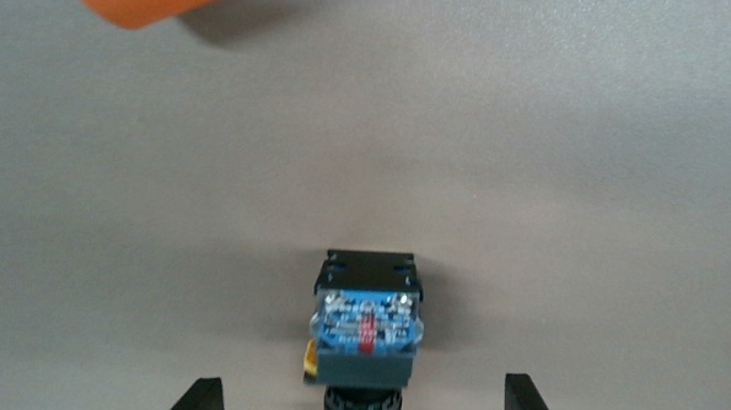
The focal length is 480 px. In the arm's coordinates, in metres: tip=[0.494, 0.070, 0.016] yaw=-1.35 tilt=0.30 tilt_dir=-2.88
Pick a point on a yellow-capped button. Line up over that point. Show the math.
Yellow-capped button: at (366, 330)
Where the gripper would land: (367, 385)
Offset right in the image ≈ 0.000 m
Offset up in the image ≈ 0.024 m
Image right, in the arm's axes = (cos(yaw), sin(yaw)) = (cos(-1.35), sin(-1.35)) = (0.219, -0.976)
Image up, in the arm's axes = (-sin(yaw), cos(yaw)) = (0.976, 0.219)
Move = offset right × image right + offset up × image up = 0.000 × (0.219, -0.976) + 0.024 × (0.976, 0.219) = (0.023, 0.005) m
Target = tip + move = (0.494, 0.070) + (0.023, 0.005) = (0.517, 0.075) m
Length of the move = √(0.023² + 0.005²) = 0.024 m
Lined up to begin with (within 0.02 m)? 0.024 ≥ 0.02, so no
